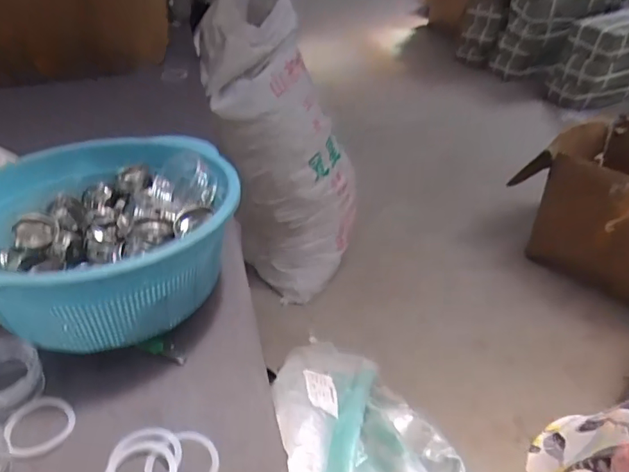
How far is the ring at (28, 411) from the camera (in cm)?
43.2
